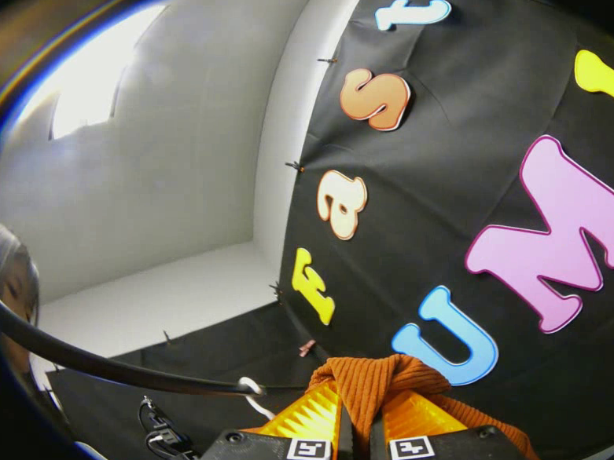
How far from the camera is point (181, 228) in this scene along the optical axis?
225.5cm

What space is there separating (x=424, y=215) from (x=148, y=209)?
2193 millimetres

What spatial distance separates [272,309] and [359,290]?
2.335 feet

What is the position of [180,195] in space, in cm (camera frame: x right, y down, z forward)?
(-114.5, -36.7, 204.4)

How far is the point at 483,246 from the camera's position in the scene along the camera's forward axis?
41.9 cm

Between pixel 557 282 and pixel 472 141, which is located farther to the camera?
pixel 472 141

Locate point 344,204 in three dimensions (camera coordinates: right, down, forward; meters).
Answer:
(0.117, -0.093, 0.788)

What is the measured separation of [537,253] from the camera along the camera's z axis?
31.4 cm

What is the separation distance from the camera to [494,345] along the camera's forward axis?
39.6 cm

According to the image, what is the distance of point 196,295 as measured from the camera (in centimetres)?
204.7

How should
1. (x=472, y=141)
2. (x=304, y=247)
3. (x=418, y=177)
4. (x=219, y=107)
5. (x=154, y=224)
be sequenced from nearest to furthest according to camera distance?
(x=472, y=141)
(x=418, y=177)
(x=304, y=247)
(x=219, y=107)
(x=154, y=224)

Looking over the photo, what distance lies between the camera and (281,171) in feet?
6.18

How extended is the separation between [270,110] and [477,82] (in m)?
1.88

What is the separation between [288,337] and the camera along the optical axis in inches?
45.84

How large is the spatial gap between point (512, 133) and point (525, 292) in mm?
361

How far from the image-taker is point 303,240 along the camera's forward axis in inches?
41.28

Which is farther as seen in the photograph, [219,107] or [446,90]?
[219,107]

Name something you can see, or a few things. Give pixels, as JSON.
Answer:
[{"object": "sweater", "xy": [377, 384]}, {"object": "rail", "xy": [110, 368]}]
